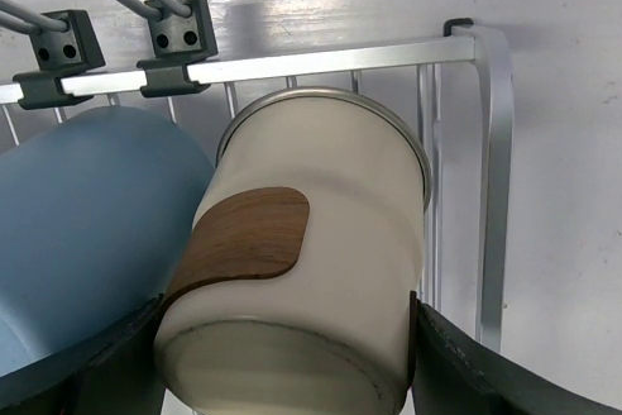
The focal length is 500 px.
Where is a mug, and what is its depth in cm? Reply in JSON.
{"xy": [283, 334], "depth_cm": 10.4}
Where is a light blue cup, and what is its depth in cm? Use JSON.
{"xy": [39, 249], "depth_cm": 11.8}
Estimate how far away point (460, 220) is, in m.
0.245
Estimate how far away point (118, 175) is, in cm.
15.0
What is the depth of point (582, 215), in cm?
23.7
